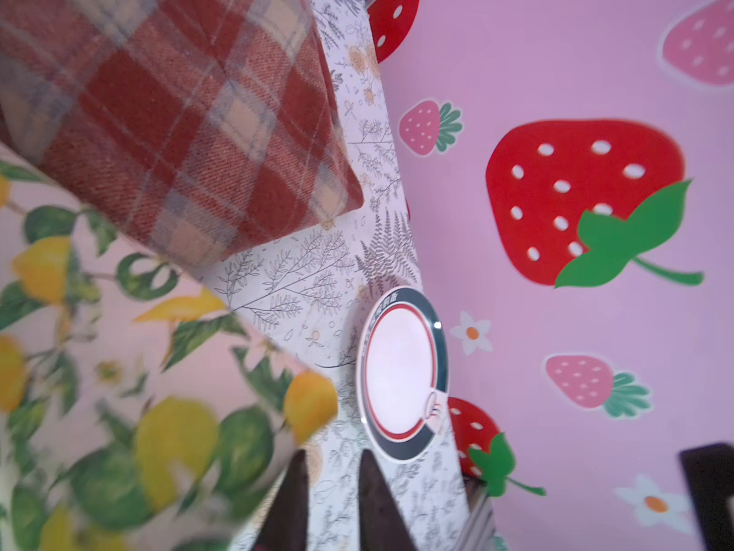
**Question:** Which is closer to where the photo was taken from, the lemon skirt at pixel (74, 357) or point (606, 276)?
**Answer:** the lemon skirt at pixel (74, 357)

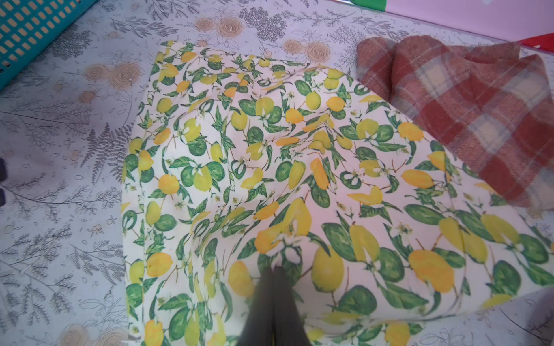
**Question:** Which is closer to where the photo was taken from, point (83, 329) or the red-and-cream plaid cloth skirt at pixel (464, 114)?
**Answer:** point (83, 329)

